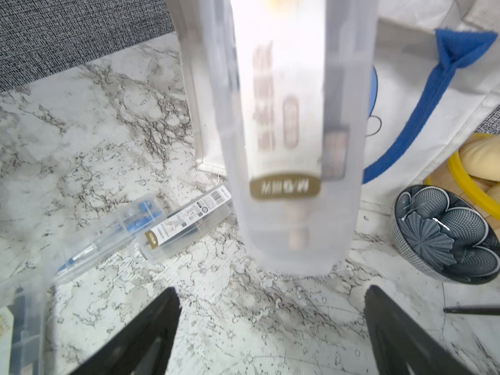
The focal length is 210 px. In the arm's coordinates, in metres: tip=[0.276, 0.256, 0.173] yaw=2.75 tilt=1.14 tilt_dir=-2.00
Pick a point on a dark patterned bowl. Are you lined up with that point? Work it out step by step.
Dark patterned bowl: pixel (446, 240)
Going straight down, the gripper lands at: (260, 337)
Gap right in the picture: about 0.242 m
Gap up in the picture: about 0.100 m
Picture right, in the arm's axes = (cos(yaw), sin(yaw)) = (cos(2.75), sin(2.75)) = (-0.924, 0.382)
Picture up, in the arm's axes = (-sin(yaw), cos(yaw)) = (-0.382, -0.924)
Move = gap right * picture right + gap up * picture up = 0.242 * (-0.924, 0.382) + 0.100 * (-0.382, -0.924) = (-0.262, 0.000) m
Target = tip + move = (0.276, 0.256) + (-0.262, 0.000) = (0.014, 0.256) m
Distance to move = sqrt((-0.262)^2 + 0.000^2) = 0.262 m
Lined up (within 0.02 m)? 0.262 >= 0.02, so no
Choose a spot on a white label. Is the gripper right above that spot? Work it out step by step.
White label: pixel (176, 224)
Going straight down, the gripper lands at: (260, 337)
Gap right in the picture: about -0.110 m
Gap up in the picture: about 0.105 m
Picture right, in the arm's axes = (cos(yaw), sin(yaw)) = (cos(2.75), sin(2.75)) = (-0.924, 0.382)
Picture up, in the arm's axes = (-sin(yaw), cos(yaw)) = (-0.382, -0.924)
Move = gap right * picture right + gap up * picture up = -0.110 * (-0.924, 0.382) + 0.105 * (-0.382, -0.924) = (0.062, -0.139) m
Target = tip + move = (0.276, 0.256) + (0.062, -0.139) = (0.338, 0.117) m
Distance to move = sqrt(0.062^2 + (-0.139)^2) = 0.152 m
Lined up (within 0.02 m)? 0.152 >= 0.02, so no
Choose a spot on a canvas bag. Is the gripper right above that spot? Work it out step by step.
Canvas bag: pixel (401, 86)
Going straight down, the gripper lands at: (260, 337)
Gap right in the picture: about 0.116 m
Gap up in the picture: about 0.162 m
Picture right, in the arm's axes = (cos(yaw), sin(yaw)) = (cos(2.75), sin(2.75)) = (-0.924, 0.382)
Picture up, in the arm's axes = (-sin(yaw), cos(yaw)) = (-0.382, -0.924)
Move = gap right * picture right + gap up * picture up = 0.116 * (-0.924, 0.382) + 0.162 * (-0.382, -0.924) = (-0.169, -0.105) m
Target = tip + move = (0.276, 0.256) + (-0.169, -0.105) = (0.107, 0.151) m
Distance to move = sqrt((-0.169)^2 + (-0.105)^2) = 0.199 m
Lined up (within 0.02 m)? 0.199 >= 0.02, so no
